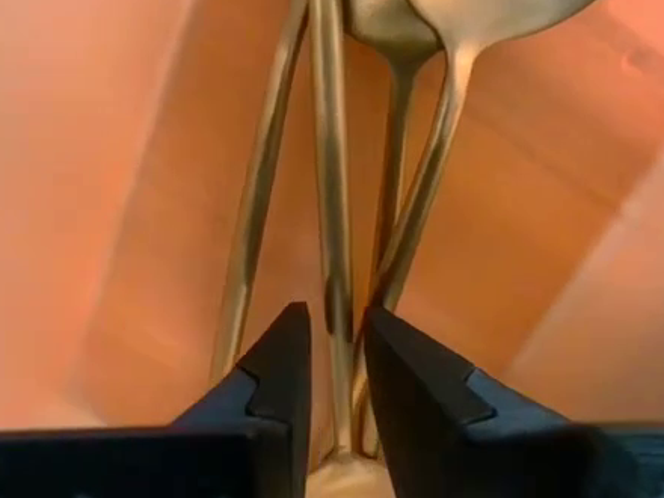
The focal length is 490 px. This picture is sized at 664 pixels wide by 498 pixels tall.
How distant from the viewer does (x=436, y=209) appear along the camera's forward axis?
11.2 cm

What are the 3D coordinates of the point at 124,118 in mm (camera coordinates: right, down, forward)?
(-48, -30, 109)

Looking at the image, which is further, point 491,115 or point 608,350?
point 608,350

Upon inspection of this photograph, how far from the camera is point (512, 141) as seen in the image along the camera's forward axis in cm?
10.7

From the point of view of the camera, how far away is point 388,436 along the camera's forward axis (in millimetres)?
88

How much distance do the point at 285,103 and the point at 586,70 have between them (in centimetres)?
6.2

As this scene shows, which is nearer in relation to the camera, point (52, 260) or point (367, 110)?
point (367, 110)

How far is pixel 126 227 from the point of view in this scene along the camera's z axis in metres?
0.118

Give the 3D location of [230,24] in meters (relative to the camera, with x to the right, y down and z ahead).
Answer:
(-0.022, -0.048, 0.101)

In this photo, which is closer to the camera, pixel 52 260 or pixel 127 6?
pixel 127 6

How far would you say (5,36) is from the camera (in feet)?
0.339

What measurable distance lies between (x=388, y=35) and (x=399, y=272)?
0.157ft

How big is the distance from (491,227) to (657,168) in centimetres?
3.7

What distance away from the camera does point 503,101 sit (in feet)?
0.341

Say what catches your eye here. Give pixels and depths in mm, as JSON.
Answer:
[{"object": "orange bin", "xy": [8, 195], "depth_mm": 116}]

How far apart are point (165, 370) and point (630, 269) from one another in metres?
0.120

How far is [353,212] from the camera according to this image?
111 mm

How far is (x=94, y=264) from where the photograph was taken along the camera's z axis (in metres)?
0.122
